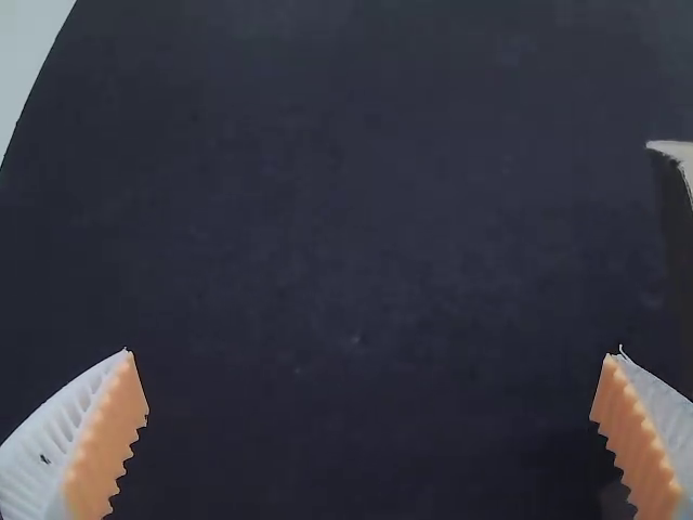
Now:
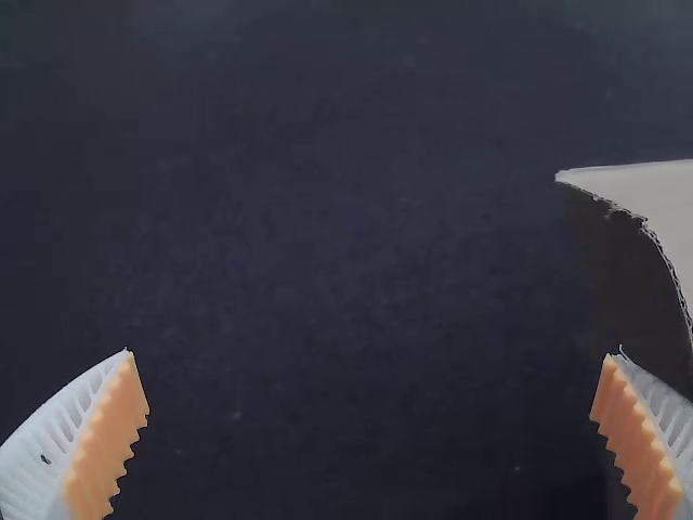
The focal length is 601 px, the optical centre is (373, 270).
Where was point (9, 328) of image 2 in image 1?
[125, 255]
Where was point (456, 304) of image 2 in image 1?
[547, 261]
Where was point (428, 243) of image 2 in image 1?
[525, 209]
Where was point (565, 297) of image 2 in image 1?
[636, 264]
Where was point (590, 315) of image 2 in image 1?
[656, 282]
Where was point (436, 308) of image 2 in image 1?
[531, 262]
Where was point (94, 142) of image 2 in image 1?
[216, 97]
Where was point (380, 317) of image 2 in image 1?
[484, 266]
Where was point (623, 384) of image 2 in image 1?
on the gripper
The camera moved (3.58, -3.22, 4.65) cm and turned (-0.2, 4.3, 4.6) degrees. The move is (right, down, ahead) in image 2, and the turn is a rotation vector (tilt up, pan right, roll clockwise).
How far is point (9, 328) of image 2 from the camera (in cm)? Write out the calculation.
In image 1: (125, 255)
Lens distortion: too large to triangulate
Depth ≈ 29.7 cm
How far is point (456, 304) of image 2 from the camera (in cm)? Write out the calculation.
In image 1: (547, 261)
Lens distortion: too large to triangulate
Depth ≈ 31.5 cm
